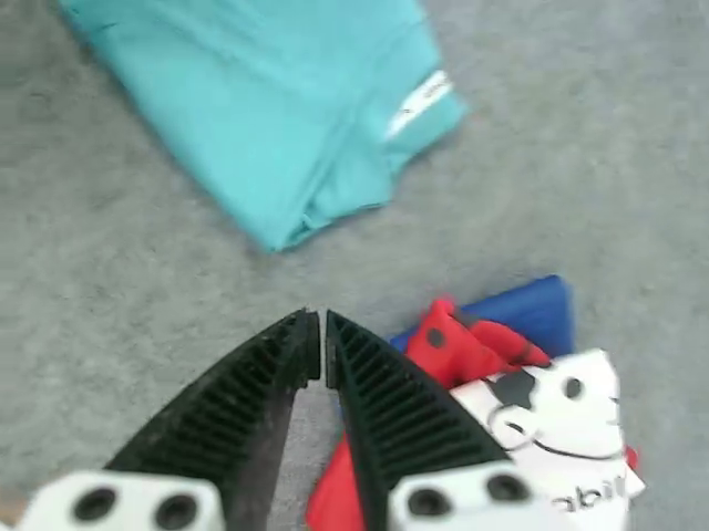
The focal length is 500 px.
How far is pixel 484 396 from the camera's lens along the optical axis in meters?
0.249

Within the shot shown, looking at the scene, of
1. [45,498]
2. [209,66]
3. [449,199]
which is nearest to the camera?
[45,498]

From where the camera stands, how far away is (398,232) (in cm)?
27.4

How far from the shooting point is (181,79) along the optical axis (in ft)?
0.736

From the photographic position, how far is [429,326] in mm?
253

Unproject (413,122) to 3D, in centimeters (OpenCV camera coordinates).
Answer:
(3.3, -7.0, 25.3)

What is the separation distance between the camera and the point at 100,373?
0.811 ft

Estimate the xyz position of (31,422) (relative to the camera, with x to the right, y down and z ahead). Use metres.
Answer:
(-0.153, 0.078, 0.243)

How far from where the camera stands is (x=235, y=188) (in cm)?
23.7

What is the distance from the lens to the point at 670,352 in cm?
34.6

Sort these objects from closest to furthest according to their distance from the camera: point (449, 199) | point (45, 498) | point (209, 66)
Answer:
point (45, 498) < point (209, 66) < point (449, 199)

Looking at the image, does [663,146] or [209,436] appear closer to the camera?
[209,436]

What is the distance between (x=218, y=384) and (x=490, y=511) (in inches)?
2.20

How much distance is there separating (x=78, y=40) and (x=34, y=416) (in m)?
0.175

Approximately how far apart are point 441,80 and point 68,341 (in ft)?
0.723

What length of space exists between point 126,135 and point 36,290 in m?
0.083

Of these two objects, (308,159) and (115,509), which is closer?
(115,509)

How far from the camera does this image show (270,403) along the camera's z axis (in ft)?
0.328

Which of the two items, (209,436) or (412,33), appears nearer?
(209,436)

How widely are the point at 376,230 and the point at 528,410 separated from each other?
0.385 feet

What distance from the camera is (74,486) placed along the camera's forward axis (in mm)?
74

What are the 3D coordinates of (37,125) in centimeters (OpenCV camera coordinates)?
(-13.5, -5.9, 21.9)

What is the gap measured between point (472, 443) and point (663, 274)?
0.307 meters
